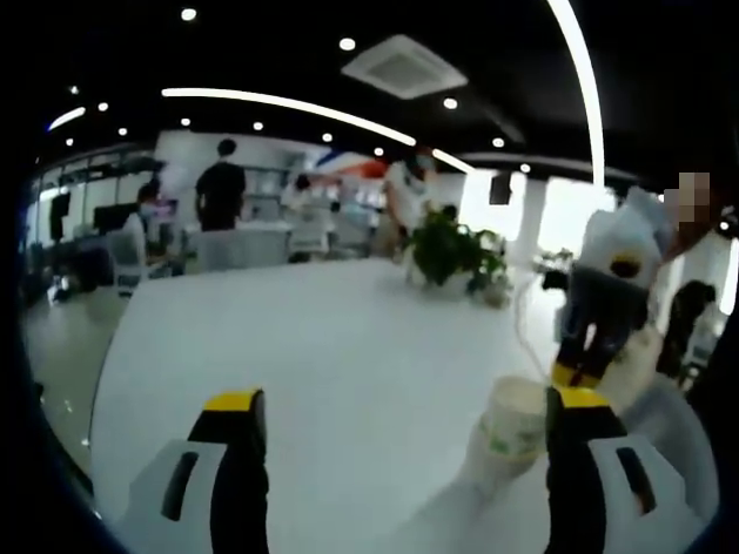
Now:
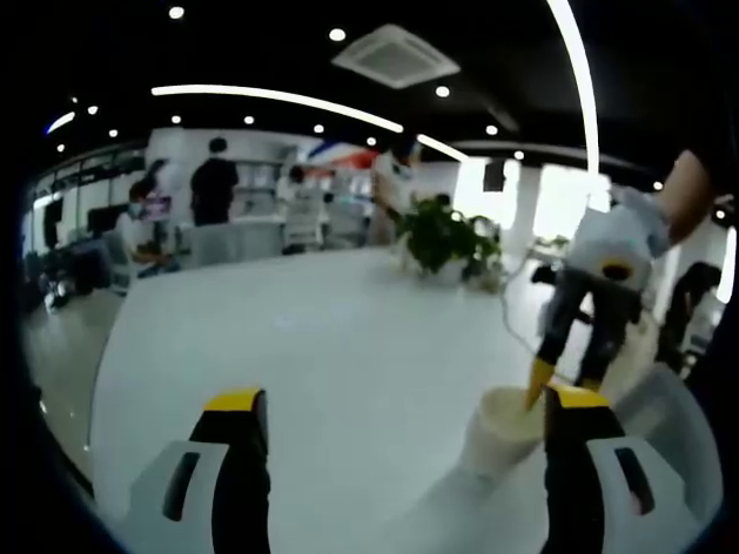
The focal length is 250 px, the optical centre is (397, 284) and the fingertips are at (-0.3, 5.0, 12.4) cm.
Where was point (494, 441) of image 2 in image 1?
[497, 452]
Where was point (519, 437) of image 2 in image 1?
[522, 449]
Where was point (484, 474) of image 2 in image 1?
[484, 490]
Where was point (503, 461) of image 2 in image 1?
[504, 474]
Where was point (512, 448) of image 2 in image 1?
[514, 461]
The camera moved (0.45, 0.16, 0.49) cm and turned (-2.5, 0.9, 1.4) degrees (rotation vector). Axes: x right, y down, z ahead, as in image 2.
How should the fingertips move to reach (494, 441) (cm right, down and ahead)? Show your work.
In image 1: (497, 452)
Lens distortion: too large to triangulate
Depth by eye ≈ 16.6 cm
Right of the camera ≈ 8.0 cm
Down from the camera ≈ 12.9 cm
From the fingertips = (right, down, depth) - fingertips = (8.0, 12.9, 16.6) - (-0.3, 5.0, 12.4) = (8.3, 7.9, 4.2) cm
Between the fingers? no
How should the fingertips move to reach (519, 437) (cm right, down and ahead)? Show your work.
In image 1: (522, 449)
Lens distortion: too large to triangulate
Depth by eye ≈ 15.7 cm
Right of the camera ≈ 9.9 cm
Down from the camera ≈ 12.3 cm
From the fingertips = (right, down, depth) - fingertips = (9.9, 12.3, 15.7) - (-0.3, 5.0, 12.4) = (10.2, 7.3, 3.3) cm
Between the fingers? no
